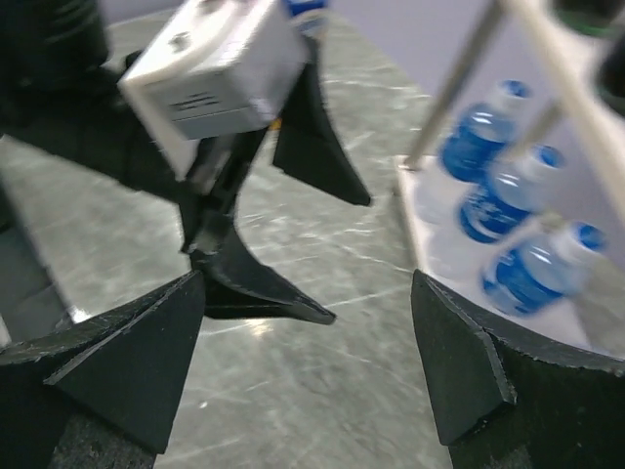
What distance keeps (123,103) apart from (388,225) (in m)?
0.460

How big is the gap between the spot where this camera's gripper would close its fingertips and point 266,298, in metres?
0.053

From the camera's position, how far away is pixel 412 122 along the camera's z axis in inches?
27.97

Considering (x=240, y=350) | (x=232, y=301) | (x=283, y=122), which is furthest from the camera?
(x=240, y=350)

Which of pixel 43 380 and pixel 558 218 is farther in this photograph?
pixel 558 218

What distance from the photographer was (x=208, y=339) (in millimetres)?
477

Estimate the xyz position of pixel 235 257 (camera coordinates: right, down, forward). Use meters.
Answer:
(-0.037, 0.011, 0.170)

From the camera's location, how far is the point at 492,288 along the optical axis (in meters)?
0.365

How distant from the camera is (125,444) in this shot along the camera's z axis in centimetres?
9.1

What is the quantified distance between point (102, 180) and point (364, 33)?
23.68 inches

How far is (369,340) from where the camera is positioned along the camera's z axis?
19.88 inches

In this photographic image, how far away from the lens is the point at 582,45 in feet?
0.905

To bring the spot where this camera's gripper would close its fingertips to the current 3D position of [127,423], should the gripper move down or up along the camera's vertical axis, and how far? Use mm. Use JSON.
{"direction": "down", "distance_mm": 27}

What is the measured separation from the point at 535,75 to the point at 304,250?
44.9cm

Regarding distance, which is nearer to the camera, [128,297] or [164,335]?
[164,335]

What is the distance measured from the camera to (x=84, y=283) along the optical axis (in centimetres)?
48.8

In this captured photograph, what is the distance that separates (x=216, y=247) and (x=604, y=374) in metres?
0.130

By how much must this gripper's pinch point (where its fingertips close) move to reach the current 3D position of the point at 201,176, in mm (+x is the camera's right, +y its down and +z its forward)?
(-47, -43, 22)

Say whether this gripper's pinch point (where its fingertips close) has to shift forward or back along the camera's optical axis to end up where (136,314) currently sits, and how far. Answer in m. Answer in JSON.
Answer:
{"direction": "back", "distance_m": 0.050}

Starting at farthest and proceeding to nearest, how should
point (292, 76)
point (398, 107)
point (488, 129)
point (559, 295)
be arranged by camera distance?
1. point (398, 107)
2. point (488, 129)
3. point (559, 295)
4. point (292, 76)

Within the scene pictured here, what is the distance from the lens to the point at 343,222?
0.586m

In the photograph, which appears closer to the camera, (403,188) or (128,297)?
(128,297)

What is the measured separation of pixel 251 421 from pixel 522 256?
0.341 meters

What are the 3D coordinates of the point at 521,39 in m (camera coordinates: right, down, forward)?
(0.309, -0.295, 0.582)

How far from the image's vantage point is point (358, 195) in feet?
0.889

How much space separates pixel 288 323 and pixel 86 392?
43.4 cm

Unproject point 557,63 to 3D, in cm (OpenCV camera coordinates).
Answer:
(16.7, -11.9, 26.8)
